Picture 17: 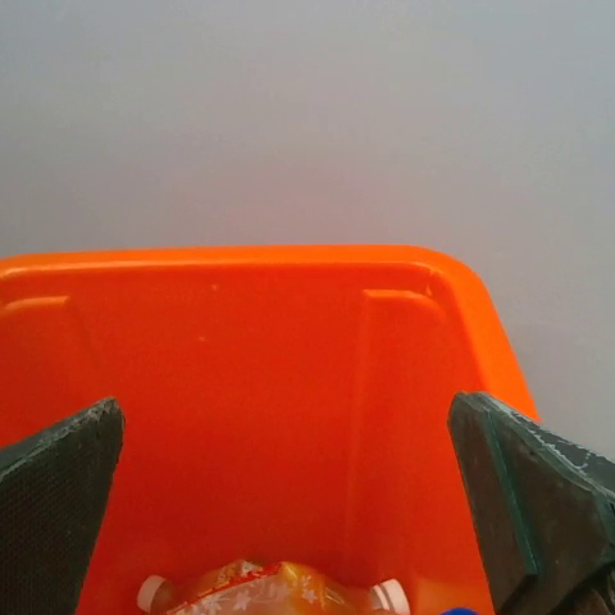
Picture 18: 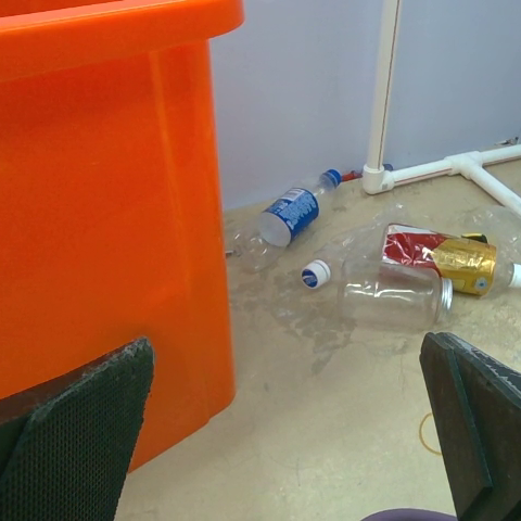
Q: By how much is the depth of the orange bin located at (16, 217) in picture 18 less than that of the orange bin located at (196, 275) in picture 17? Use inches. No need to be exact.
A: 3 inches
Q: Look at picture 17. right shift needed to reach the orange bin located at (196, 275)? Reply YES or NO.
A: NO
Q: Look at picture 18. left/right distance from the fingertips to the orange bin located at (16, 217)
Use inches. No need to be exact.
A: 6 inches left
